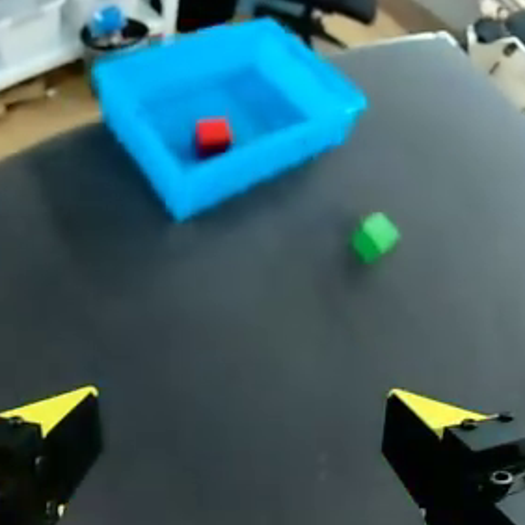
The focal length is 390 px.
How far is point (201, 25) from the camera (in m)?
1.688
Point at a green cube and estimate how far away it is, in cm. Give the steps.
Position in the image: (376, 237)
Opposite edges: (357, 255), (390, 222)
Apparent size = √((390 − 357)² + (255 − 222)²) = 47 px
True size ≈ 4.5 cm
Depth = focal length × true size ÷ apparent size = 390 × 4.5 ÷ 47 = 37.3 cm
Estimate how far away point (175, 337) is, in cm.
30.0
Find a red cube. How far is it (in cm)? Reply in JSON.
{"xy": [215, 138], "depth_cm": 36.2}
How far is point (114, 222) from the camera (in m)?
0.334
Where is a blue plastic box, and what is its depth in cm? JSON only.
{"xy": [289, 103], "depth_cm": 45.0}
